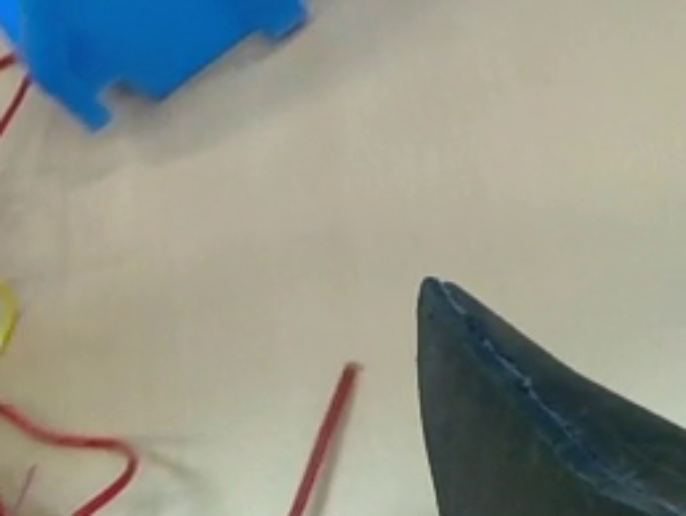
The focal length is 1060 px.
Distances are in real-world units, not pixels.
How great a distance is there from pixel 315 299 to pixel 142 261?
5.5cm

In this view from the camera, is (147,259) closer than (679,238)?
No

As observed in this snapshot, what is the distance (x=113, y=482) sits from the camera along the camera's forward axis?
0.288 meters

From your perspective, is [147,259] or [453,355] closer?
[453,355]

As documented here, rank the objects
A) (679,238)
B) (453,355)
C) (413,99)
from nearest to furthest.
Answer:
(453,355)
(679,238)
(413,99)

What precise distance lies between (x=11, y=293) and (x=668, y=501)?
26.8 cm

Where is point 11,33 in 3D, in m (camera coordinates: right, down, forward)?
(-0.090, -0.061, 0.277)

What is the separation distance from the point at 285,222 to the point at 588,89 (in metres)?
0.091

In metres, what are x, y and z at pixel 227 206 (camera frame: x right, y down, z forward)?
(-0.034, -0.015, 0.306)

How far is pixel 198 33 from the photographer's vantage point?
30.6cm

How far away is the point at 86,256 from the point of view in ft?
1.029

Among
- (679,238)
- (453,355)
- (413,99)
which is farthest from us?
(413,99)

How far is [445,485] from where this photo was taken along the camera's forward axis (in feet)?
0.434

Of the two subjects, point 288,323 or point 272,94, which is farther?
point 272,94

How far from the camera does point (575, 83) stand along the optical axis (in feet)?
0.954

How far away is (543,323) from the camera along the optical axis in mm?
273

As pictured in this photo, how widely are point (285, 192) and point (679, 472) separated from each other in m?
0.224

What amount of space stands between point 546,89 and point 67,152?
0.486 ft

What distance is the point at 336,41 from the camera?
12.41 inches

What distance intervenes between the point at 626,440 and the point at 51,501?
23.0 cm

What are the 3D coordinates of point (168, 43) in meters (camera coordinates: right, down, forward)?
(-0.051, -0.063, 0.301)

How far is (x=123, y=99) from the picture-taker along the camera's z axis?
32.9 cm

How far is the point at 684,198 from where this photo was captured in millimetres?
274
